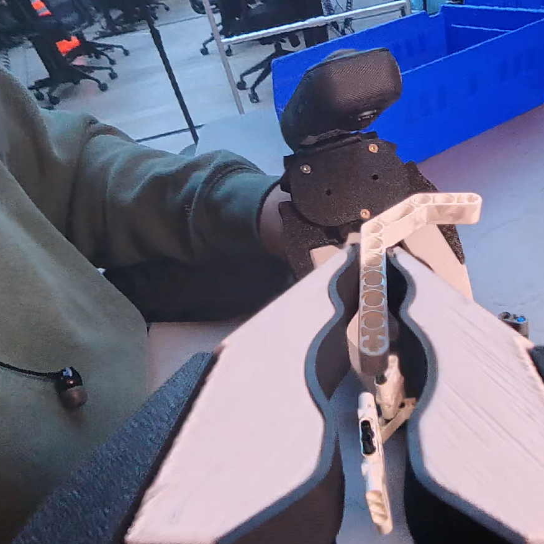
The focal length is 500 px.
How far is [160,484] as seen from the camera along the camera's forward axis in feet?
0.24

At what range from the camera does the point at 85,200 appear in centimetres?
44.6

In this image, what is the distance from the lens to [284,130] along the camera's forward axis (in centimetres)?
30.9

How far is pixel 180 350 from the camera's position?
0.40 metres

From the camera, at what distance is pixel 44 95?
4868 millimetres

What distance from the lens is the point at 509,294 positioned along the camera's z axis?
13.12 inches

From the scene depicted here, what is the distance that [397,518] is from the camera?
0.23 meters
